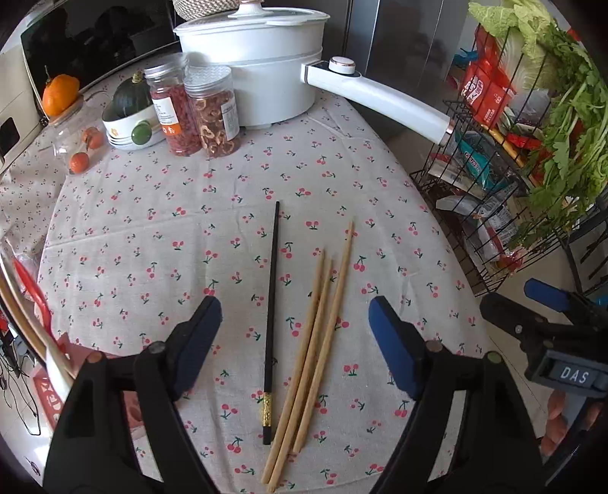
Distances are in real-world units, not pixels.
**Question:** How far from the spot at (x=295, y=248) is the spot at (x=323, y=392)? Tell me briefly.
**Answer:** About 5.6 inches apart.

**Question:** Please determine how far apart the spot at (x=146, y=198) and the spot at (x=339, y=253) are. Tell me briefly.
**Answer:** Roughly 9.9 inches in a straight line.

**Question:** What's the camera's distance to the spot at (x=295, y=248)? Tell me briefly.
**Answer:** I'd say 9.4 inches.

**Question:** what is distance of the spot at (x=156, y=142) to the camera
Tell me briefly.
**Answer:** Its depth is about 12.2 inches.

**Question:** I'm trying to tell which is farther from the camera, the spot at (x=253, y=45) or the spot at (x=146, y=198). Tell me briefly.
**Answer:** The spot at (x=146, y=198), it's more distant.

